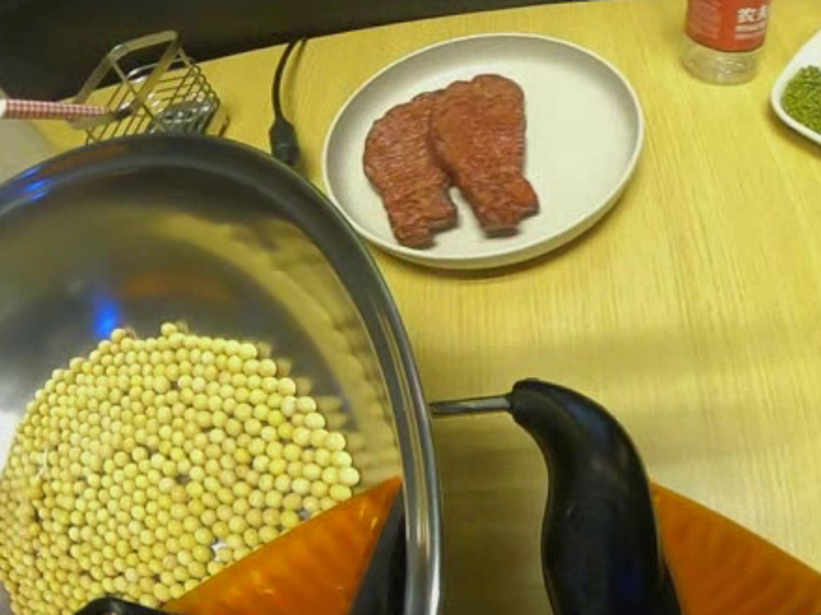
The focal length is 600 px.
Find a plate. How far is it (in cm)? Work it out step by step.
Position in the image: (584, 120)
Endpoints: (322, 151), (640, 151)
Apparent size = 640 - 322 = 318 px
True size ≈ 20.8 cm
Distance = focal length × true size / apparent size = 600 × 20.8 / 318 = 39.2 cm
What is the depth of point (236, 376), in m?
0.195
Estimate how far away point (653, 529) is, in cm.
10.4
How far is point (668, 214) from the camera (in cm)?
35.0
